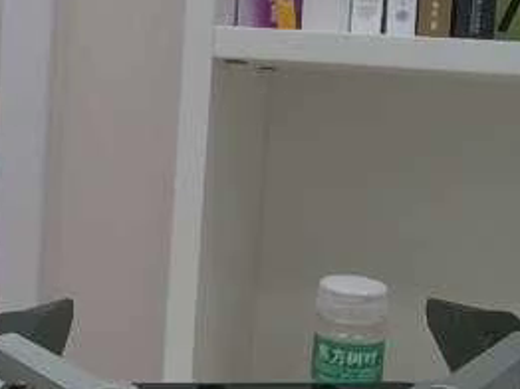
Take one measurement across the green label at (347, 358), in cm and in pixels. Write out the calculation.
Real size ≈ 4.0 cm
Edge pixels: (312, 358), (384, 358)
Apparent size = 384 − 312 = 72 px
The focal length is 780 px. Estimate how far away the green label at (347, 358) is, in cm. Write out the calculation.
Distance from the camera = focal length × real size / apparent size = 780 × 4.0 / 72 = 43.3 cm
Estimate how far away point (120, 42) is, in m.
0.731
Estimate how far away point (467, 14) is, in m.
0.473
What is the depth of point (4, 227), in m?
0.756
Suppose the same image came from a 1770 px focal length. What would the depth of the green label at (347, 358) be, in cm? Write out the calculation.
Distance from the camera = focal length × real size / apparent size = 1770 × 4.0 / 72 = 98.3 cm
